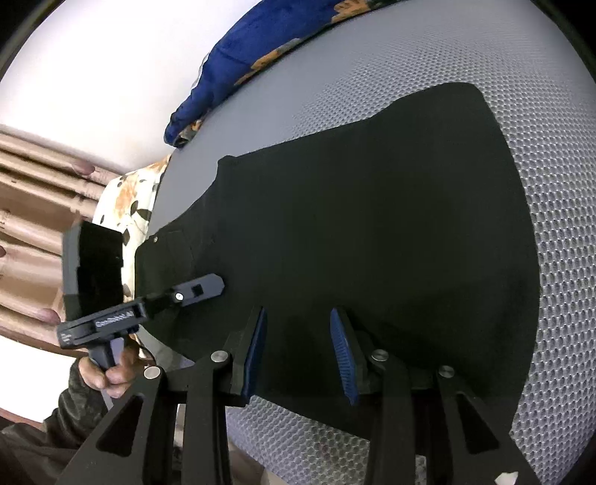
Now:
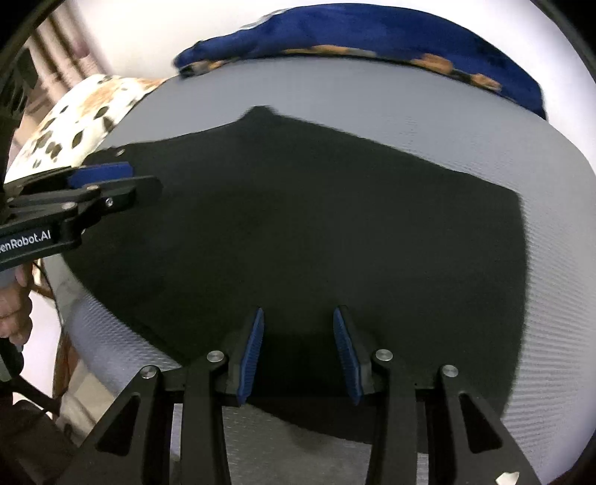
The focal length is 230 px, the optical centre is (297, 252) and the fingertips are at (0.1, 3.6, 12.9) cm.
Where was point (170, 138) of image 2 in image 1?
[185, 212]
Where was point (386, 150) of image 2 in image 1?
[326, 134]
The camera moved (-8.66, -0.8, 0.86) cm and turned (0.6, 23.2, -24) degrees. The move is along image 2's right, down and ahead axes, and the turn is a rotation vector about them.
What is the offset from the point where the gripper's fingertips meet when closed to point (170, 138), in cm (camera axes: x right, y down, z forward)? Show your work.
Match in image 1: (185, 212)
Lens distortion: too large to triangulate
Depth by eye ≈ 23.6 cm
Right of the camera ≈ -16.3 cm
Down from the camera ≈ -14.6 cm
From the fingertips = (right, down, depth) - fingertips = (-16.3, -14.6, 23.6) - (0.1, 3.6, 12.9) = (-16.4, -18.2, 10.7) cm
If I closed now, would that point be between the fingertips? no
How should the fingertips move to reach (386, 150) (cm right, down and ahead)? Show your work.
Match in image 1: (326, 134)
Lens distortion: large, but it has little effect on this depth
With the camera's turn undone = (326, 134) rotated by (-0.6, -23.2, 24) degrees = (279, 141)
Disparity in x = 279 - 386 = -107 px
Pixels from centre = 279 - 297 = -18 px
Depth = (focal length * move right - pixels from centre * move ahead) / disparity = (230 * (-8.66) - (-18) * 0.86) / (-107) = (-1991.8 - (-15.48)) / (-107) = -1976.32 / (-107) = 18.5 cm
Right of the camera ≈ 8.2 cm
Down from the camera ≈ -9.4 cm
From the fingertips = (right, down, depth) - fingertips = (8.2, -9.4, 18.5) - (0.1, 3.6, 12.9) = (8.1, -13.0, 5.6) cm
If I closed now, would that point be between the fingertips? no
